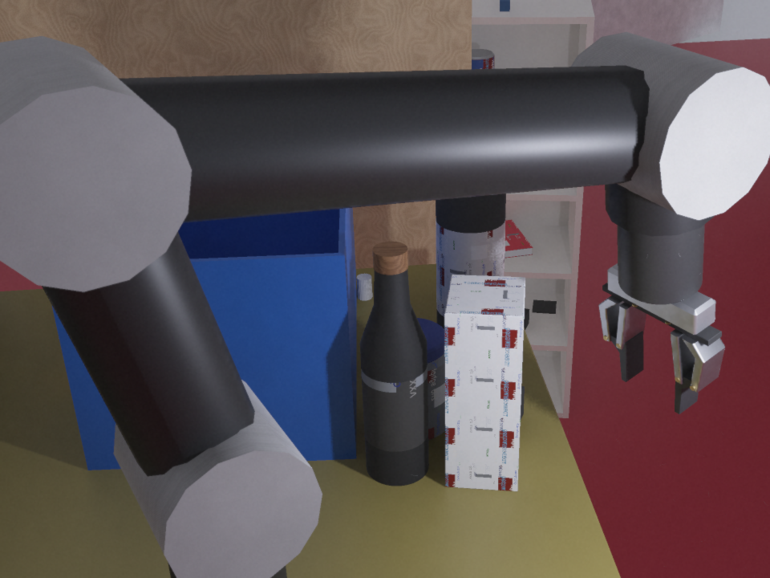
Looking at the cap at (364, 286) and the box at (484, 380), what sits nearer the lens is the box.
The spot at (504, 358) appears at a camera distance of 853 mm.
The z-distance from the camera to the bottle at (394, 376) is 874 mm.
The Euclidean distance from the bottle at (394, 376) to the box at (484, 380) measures 78 mm.
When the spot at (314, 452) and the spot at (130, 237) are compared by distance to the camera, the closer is the spot at (130, 237).
